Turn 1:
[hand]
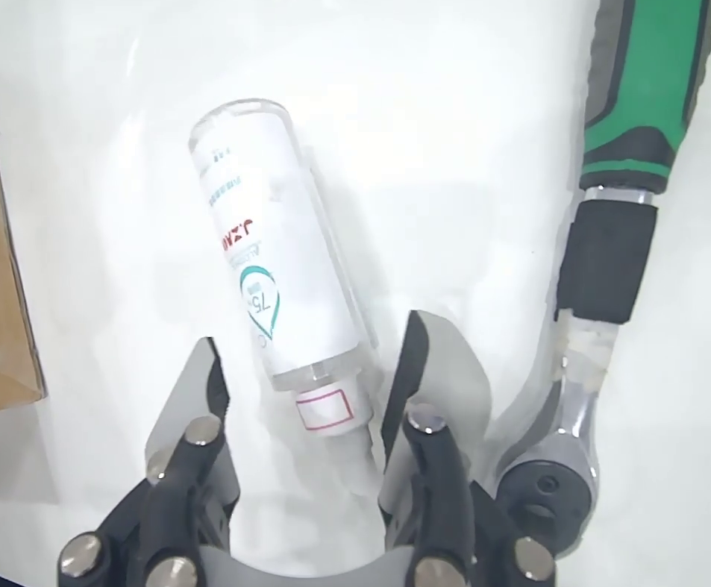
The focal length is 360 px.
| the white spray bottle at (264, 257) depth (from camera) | 4.5 inches |
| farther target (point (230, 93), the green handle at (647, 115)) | Point (230, 93) |
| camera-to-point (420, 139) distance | 5.5 inches |
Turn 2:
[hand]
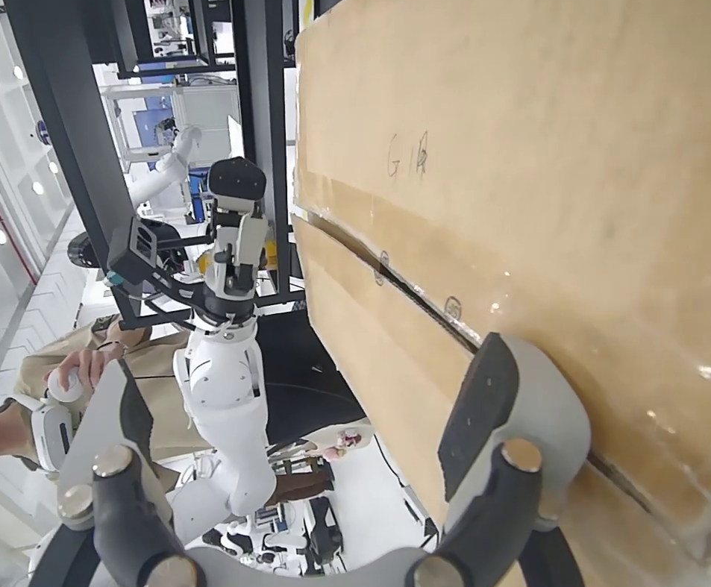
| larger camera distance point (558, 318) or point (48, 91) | Point (48, 91) |
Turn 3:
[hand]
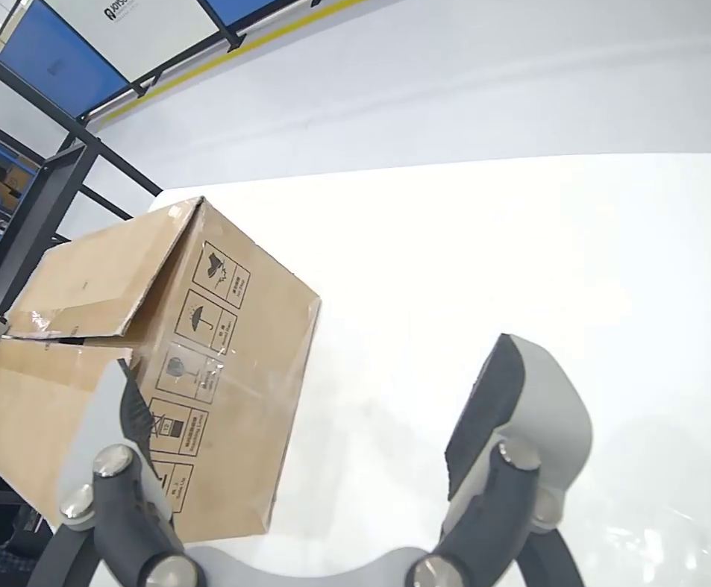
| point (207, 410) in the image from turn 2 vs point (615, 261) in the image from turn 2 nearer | Point (615, 261) in the image from turn 2 |
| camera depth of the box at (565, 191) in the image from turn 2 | 3.4 inches |
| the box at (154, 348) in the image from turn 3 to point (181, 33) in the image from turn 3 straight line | 130.7 inches |
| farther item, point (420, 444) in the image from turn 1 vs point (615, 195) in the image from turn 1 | Point (615, 195) in the image from turn 1 |
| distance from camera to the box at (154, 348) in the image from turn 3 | 8.5 inches |
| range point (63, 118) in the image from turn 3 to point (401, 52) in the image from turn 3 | 55.0 inches |
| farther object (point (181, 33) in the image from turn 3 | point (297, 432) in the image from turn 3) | Point (181, 33) in the image from turn 3 |
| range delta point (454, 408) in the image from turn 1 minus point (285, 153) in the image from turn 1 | -1.1 inches |
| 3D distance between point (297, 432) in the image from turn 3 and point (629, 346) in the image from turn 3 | 10.4 inches |
